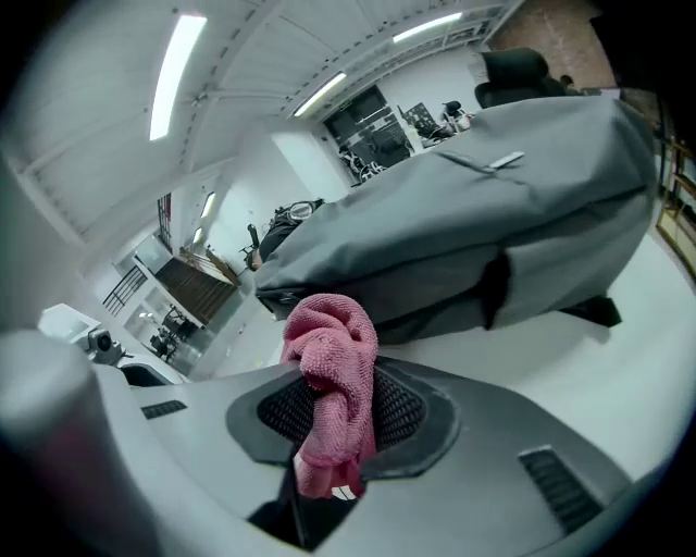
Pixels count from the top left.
Guess how far pixel (438, 268) is from the lens.
About 0.090m

Next: depth of pixel (220, 306) minus depth of pixel (376, 283).
About 3.717m

Is pixel (276, 269) less than 0.26m out from the lens?
Yes

If I'm looking through this camera, how far away is pixel (480, 165)?
About 0.093m

the depth at pixel (339, 135)?
About 4.108m

How distant is pixel (220, 306) from pixel (276, 269)?
About 4.996m

Work out how far pixel (219, 284) is from the camera's viewpoint.
About 4.377m

